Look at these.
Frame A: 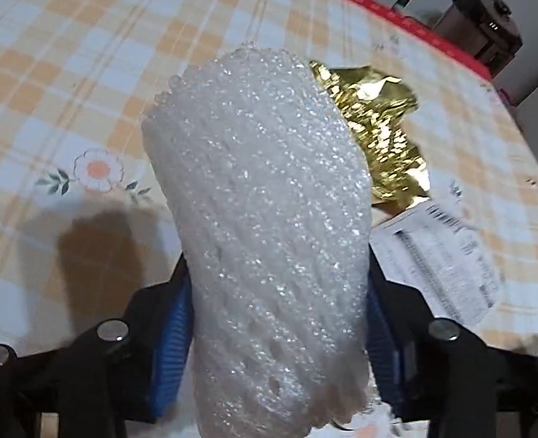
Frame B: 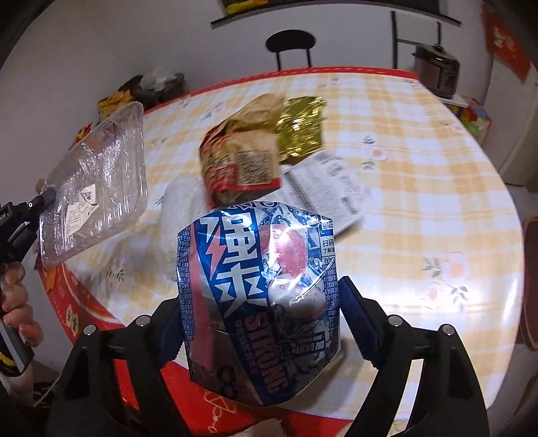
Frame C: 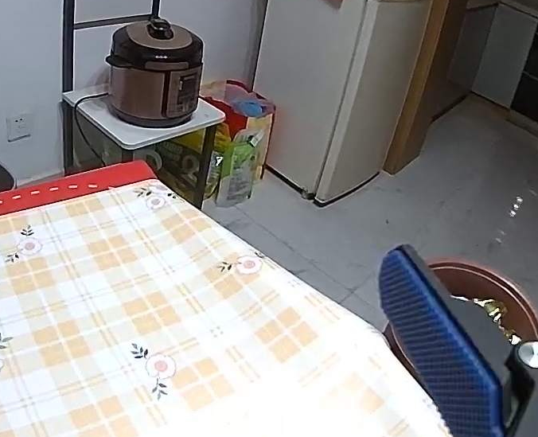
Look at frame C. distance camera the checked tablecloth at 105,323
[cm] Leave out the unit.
49.3
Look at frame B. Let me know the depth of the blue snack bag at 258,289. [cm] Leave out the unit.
8.2
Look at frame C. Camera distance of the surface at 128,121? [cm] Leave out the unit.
137.2
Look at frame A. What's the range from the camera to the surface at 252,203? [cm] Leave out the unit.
9.7
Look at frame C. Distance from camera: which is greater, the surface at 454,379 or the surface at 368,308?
surface at 368,308
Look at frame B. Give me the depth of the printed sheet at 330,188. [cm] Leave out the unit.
19.7
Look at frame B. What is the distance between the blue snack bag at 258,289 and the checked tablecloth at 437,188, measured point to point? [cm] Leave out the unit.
25.0
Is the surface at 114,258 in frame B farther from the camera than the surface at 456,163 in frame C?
no
